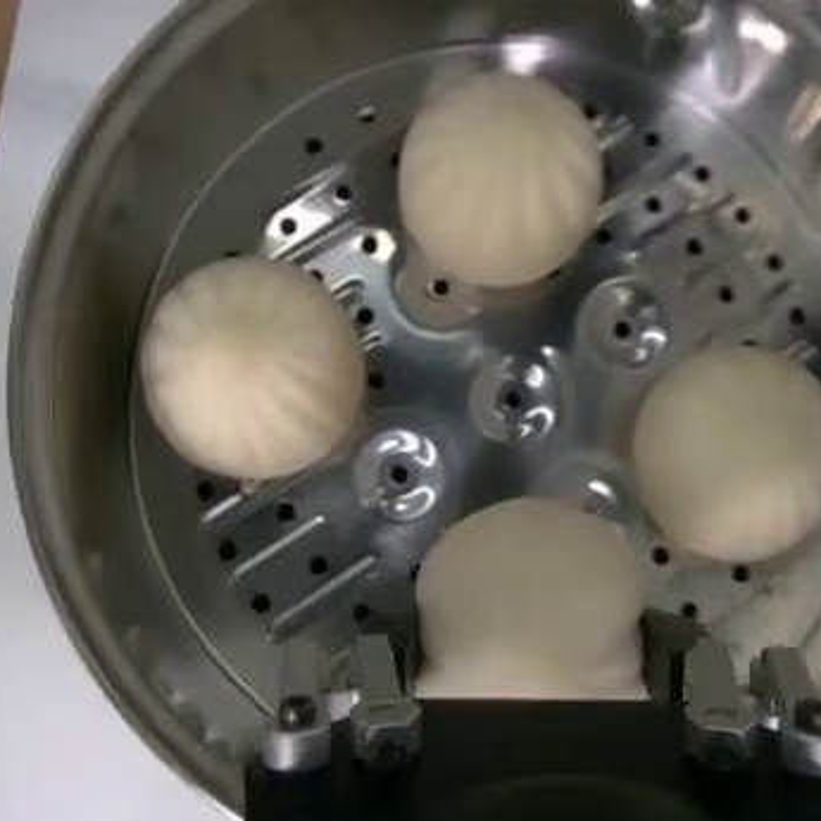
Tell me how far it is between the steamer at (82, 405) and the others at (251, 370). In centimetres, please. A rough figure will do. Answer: 6 centimetres
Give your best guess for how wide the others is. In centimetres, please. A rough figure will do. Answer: 7 centimetres
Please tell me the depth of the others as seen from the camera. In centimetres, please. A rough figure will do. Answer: 25 centimetres
